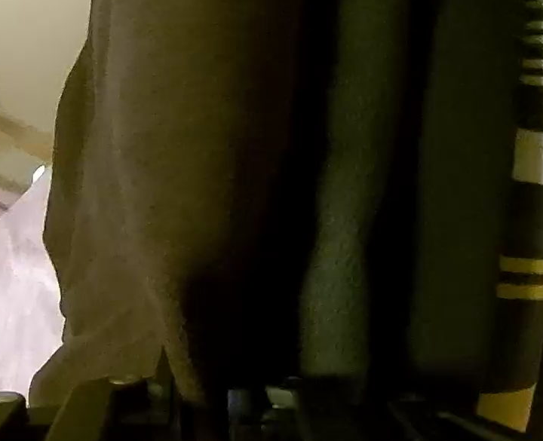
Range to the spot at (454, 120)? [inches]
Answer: 5.7 inches
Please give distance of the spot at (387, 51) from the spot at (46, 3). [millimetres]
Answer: 1583 millimetres
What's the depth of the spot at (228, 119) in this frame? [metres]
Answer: 0.118 metres
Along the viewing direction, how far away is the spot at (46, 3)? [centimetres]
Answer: 144.9 centimetres
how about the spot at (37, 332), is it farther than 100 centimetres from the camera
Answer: no
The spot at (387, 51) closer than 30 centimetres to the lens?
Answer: yes
